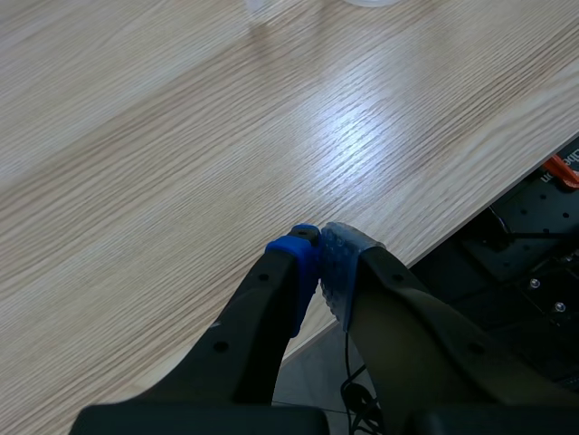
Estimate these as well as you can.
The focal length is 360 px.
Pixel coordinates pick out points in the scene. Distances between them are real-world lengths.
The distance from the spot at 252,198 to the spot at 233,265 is 4.1 centimetres.
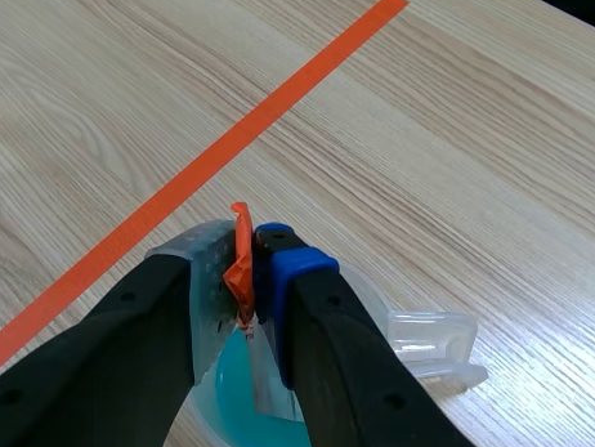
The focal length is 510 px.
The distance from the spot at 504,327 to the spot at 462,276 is 3.8 centimetres.
